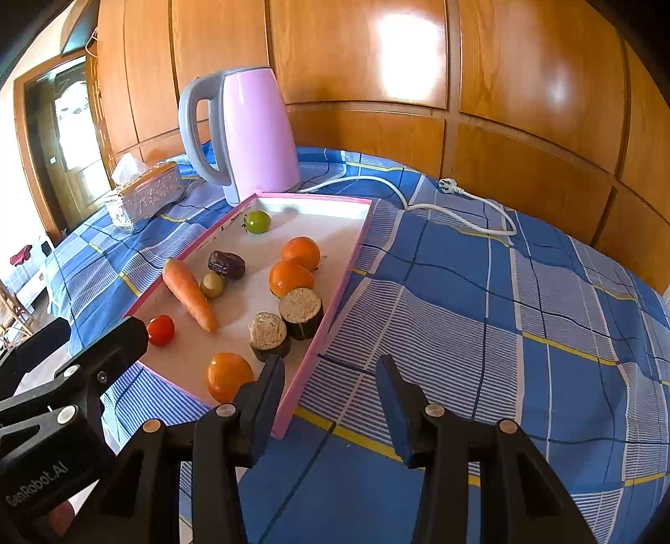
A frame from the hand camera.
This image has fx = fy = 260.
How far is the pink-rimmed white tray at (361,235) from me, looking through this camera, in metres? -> 0.260 m
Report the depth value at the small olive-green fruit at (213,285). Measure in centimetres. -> 22.8 cm
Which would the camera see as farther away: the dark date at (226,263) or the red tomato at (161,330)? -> the dark date
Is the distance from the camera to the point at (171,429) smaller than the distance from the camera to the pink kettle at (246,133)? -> yes
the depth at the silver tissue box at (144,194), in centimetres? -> 39.1 cm
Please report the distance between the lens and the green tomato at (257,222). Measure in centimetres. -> 30.8 cm
